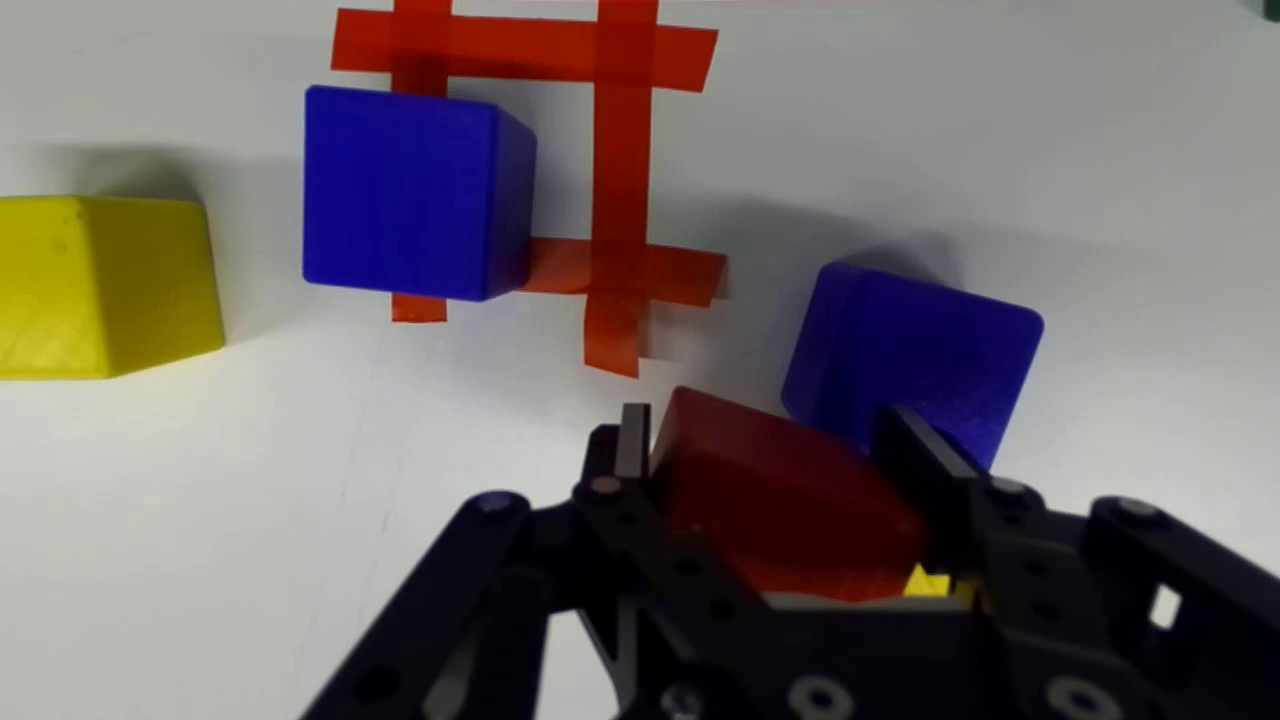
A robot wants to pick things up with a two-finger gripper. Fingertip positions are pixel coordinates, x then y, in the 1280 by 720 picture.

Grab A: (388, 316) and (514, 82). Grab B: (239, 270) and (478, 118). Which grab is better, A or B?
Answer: A

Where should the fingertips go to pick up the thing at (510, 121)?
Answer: [[397, 333], [464, 50]]

